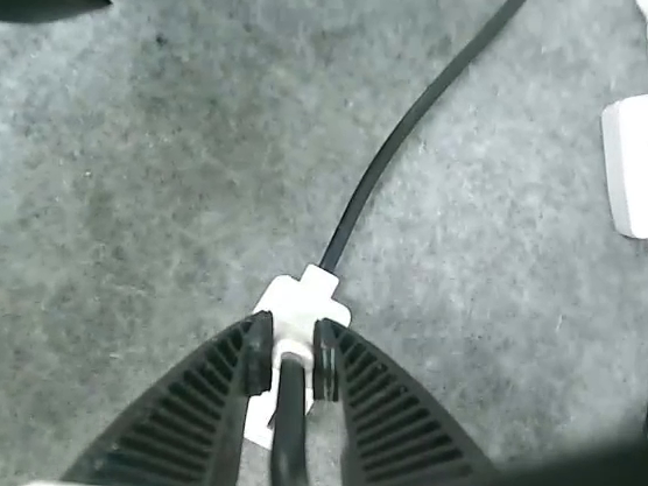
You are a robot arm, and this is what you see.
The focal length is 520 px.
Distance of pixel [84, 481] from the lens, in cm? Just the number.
7.7

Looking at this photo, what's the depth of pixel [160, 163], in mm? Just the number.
179

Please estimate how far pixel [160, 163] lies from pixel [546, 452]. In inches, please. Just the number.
6.7

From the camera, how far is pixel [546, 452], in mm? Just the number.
188

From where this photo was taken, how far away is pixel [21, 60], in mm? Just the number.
176

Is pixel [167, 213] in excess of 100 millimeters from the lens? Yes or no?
Yes

